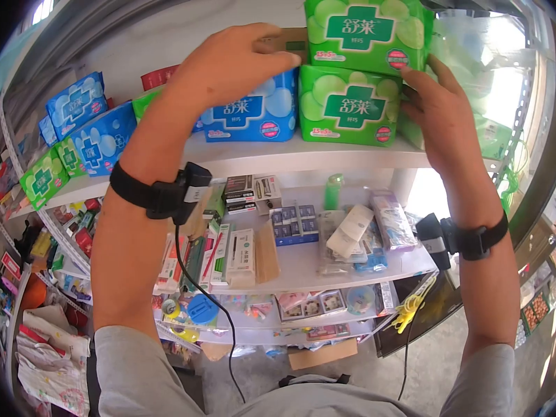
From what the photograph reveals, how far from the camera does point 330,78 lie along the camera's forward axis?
21.7 cm

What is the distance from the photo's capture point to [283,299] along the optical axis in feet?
2.67

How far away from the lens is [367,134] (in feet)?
0.84

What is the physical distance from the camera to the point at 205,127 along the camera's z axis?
302 mm

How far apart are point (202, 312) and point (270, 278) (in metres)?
0.52

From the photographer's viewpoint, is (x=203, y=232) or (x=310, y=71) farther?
(x=203, y=232)

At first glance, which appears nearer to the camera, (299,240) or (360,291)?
(299,240)

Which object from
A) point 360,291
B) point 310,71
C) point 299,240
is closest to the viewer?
point 310,71

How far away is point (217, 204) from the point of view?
70.9cm

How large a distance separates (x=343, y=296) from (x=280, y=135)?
0.76m

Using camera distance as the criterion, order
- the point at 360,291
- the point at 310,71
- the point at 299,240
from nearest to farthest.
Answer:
the point at 310,71
the point at 299,240
the point at 360,291

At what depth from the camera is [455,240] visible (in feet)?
0.57

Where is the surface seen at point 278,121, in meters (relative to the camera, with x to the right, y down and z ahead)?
(0.000, -0.115, 0.269)

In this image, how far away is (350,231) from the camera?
0.56 metres

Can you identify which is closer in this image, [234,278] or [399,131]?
[399,131]

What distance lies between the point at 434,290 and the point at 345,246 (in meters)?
0.52

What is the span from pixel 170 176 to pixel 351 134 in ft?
0.73

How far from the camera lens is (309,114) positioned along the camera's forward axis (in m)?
0.26

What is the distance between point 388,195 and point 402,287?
0.79 meters

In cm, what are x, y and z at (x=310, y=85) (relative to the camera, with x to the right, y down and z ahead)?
(3.9, -15.1, 23.0)

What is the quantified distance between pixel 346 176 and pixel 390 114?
1.946ft

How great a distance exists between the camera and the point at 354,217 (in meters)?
0.59

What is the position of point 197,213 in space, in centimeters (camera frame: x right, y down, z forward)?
(-27.3, 1.4, 69.7)
